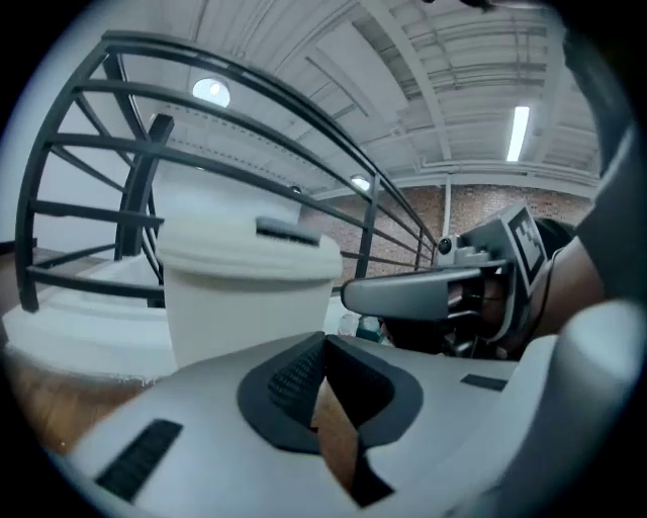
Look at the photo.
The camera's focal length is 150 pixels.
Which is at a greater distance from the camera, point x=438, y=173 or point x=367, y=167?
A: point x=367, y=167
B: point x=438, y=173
B
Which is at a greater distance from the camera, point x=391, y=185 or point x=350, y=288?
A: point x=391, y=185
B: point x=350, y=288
A
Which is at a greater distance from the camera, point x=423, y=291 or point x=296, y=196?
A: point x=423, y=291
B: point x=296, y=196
B
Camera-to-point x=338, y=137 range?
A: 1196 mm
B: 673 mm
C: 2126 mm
B
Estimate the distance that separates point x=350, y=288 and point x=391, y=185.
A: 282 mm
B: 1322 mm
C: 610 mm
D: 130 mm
B
